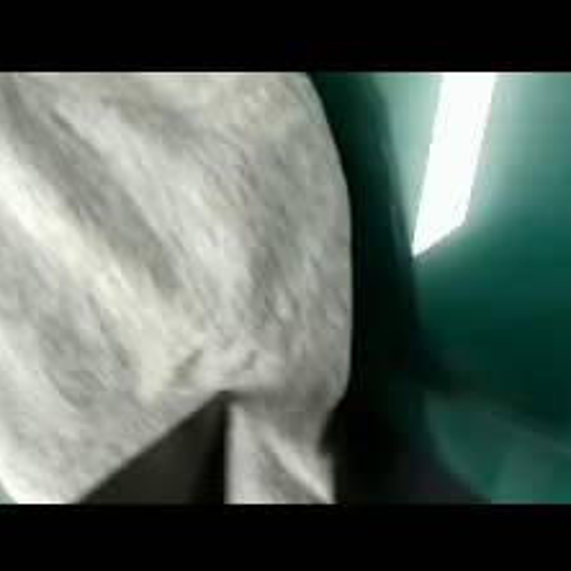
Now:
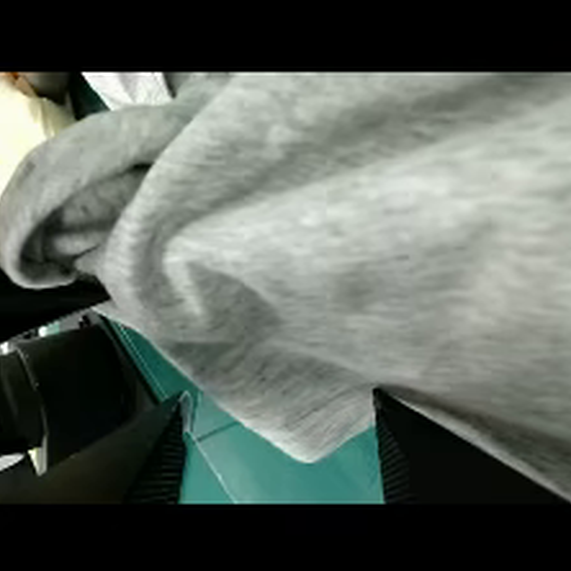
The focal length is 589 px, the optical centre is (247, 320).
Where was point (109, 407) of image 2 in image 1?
out of view
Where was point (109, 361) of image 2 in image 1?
out of view
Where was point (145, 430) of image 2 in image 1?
on the gripper
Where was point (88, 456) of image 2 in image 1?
on the gripper
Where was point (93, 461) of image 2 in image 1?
on the gripper
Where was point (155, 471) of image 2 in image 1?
on the gripper
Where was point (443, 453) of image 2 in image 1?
on the gripper
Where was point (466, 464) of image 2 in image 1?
on the gripper
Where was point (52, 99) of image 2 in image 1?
out of view
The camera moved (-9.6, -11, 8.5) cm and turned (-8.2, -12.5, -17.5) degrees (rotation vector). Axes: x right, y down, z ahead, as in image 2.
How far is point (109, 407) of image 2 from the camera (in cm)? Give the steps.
In image 1: out of view, so can't triangulate
Depth ~ 49.1 cm
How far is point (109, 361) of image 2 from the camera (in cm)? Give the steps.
In image 1: out of view, so can't triangulate
Depth ~ 51.5 cm
